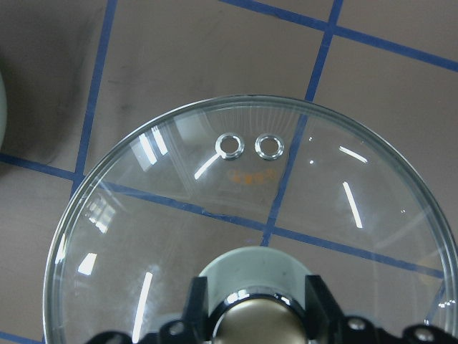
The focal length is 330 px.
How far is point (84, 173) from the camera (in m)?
0.391
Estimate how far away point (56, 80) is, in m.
0.371
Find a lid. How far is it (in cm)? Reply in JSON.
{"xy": [365, 238], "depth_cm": 36.2}
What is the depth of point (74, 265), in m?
0.205
